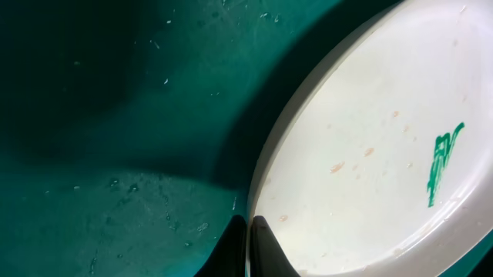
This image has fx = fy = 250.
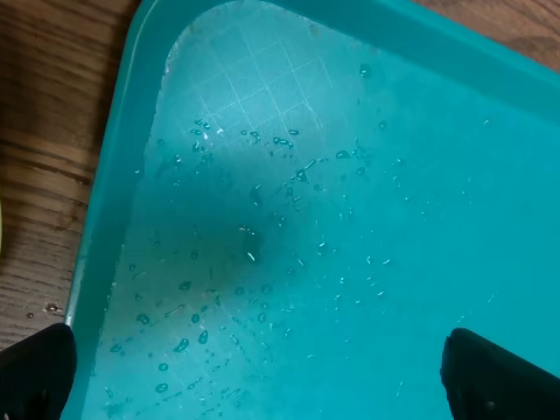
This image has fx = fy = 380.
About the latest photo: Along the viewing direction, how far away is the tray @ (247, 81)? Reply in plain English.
The tray @ (247, 81) sits 15.1 cm from the camera.

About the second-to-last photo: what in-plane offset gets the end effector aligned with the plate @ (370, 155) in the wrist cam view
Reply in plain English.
Lining up the fingers on the plate @ (370, 155) means moving them 6.1 cm right and 1.1 cm up.

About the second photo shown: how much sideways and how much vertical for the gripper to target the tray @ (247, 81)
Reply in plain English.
To center the tray @ (247, 81) on the tool axis, the gripper moves 0.4 cm left and 5.2 cm up.

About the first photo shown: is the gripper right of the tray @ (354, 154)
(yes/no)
No

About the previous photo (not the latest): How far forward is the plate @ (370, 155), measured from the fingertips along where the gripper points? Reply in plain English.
Only counting the approach direction, the plate @ (370, 155) is forward of the fingertip plane by 3.6 cm.

